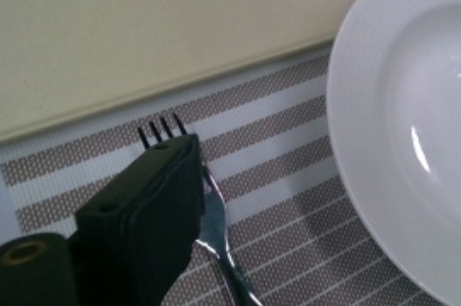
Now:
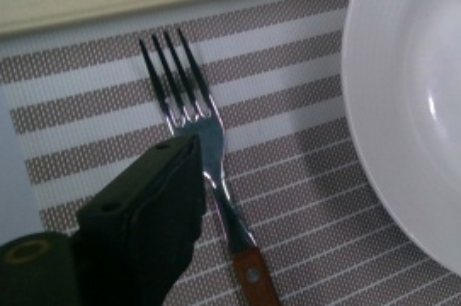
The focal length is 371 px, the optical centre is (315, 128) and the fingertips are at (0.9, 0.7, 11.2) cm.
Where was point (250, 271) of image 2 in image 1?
out of view
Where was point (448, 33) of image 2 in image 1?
[423, 84]
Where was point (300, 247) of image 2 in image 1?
out of view
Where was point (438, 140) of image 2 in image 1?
[430, 185]
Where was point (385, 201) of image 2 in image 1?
[386, 249]
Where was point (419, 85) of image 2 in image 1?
[404, 136]
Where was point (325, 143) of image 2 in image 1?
[324, 203]
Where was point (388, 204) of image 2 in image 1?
[390, 252]
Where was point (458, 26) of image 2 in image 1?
[432, 76]
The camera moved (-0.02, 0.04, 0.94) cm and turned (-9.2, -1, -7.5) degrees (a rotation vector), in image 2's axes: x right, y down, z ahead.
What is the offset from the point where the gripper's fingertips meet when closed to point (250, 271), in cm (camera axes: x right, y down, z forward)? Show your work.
Same point in image 1: out of view, so can't triangulate
Estimated depth: about 17.4 cm
Right of the camera = (x - centre x) * depth / focal length = (250 - 315) * 17.4 / 371 = -3.0 cm
Down from the camera = (y - centre y) * depth / focal length = (271 - 128) * 17.4 / 371 = 6.7 cm
Offset = (right, down, depth) - fingertips = (-3.0, 6.7, 17.4) - (0.9, 0.7, 11.2) = (-3.9, 6.0, 6.2) cm
Is that point where the fingertips would close? no
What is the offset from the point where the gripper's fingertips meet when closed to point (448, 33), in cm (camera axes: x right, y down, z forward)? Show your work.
Same point in image 1: (423, 84)
Lens distortion: small
Corrected for the turn = (423, 84) rotated by (9.2, 1, 7.5) degrees = (442, 37)
Parallax in x = 442 - 448 = -6 px, too small to triangulate
Estimated depth: about 21.2 cm
Right of the camera = (x - centre x) * depth / focal length = (448 - 315) * 21.2 / 371 = 7.6 cm
Down from the camera = (y - centre y) * depth / focal length = (33 - 128) * 21.2 / 371 = -5.4 cm
Offset = (right, down, depth) - fingertips = (7.6, -5.4, 21.2) - (0.9, 0.7, 11.2) = (6.7, -6.1, 10.0) cm
Is that point where the fingertips would close? no
